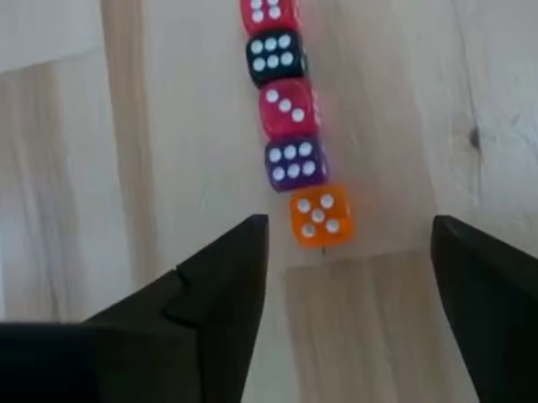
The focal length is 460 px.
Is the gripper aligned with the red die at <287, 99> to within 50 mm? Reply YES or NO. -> YES
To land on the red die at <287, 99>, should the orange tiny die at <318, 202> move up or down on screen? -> up
